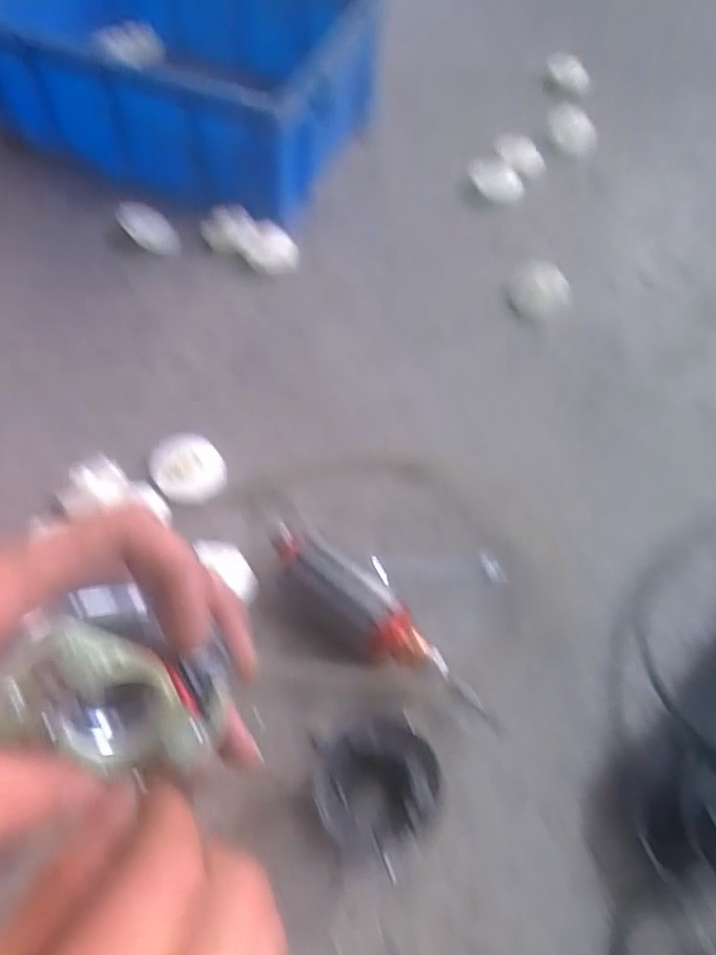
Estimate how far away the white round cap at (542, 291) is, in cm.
67.4
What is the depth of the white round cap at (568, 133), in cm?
82.3
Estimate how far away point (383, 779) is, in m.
0.364
